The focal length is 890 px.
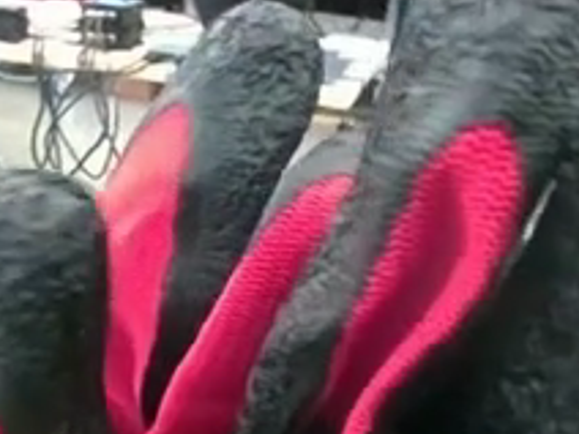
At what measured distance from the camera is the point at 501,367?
0.304ft

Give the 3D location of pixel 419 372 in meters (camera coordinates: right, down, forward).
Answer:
(0.014, 0.017, 0.094)

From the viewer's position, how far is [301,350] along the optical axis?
3.82 inches

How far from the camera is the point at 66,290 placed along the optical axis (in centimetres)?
9.8

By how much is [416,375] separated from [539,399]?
1.3 centimetres

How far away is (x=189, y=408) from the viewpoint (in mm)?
104

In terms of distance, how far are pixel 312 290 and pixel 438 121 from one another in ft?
0.075

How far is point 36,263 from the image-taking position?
0.097m

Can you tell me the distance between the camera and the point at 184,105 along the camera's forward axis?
0.123 metres

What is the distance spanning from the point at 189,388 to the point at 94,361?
0.012 metres

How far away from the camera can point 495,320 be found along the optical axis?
9.4 centimetres

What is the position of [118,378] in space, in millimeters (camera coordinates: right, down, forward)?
(-21, 20, 107)

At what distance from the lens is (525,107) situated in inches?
3.53

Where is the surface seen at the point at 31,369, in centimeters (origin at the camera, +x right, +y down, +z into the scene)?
(-2.9, 1.7, 9.6)

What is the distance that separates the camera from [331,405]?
9.7 cm
